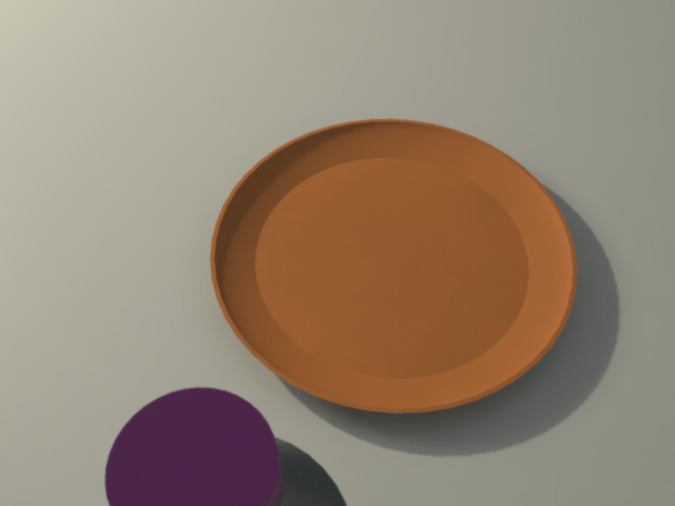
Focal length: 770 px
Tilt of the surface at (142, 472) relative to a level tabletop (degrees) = 0
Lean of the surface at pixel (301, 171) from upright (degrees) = 69
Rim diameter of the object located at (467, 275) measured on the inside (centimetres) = 16.9
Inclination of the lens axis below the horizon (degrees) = 53
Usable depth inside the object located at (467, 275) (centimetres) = 0.9
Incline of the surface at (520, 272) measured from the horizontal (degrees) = 0
